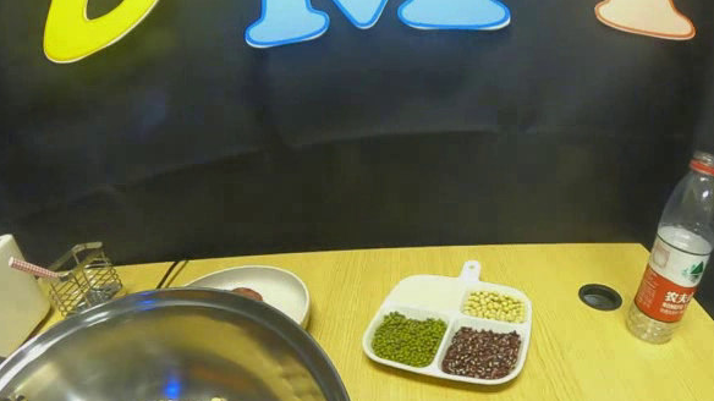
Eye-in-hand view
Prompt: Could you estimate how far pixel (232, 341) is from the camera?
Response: 20.7 centimetres.

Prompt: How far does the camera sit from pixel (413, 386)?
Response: 30.9 centimetres.

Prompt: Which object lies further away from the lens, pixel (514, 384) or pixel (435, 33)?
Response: Pixel (435, 33).

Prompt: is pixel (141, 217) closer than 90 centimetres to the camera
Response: Yes.

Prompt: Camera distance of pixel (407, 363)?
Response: 32.4 centimetres.

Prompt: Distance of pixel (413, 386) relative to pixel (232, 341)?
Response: 18.7 centimetres.

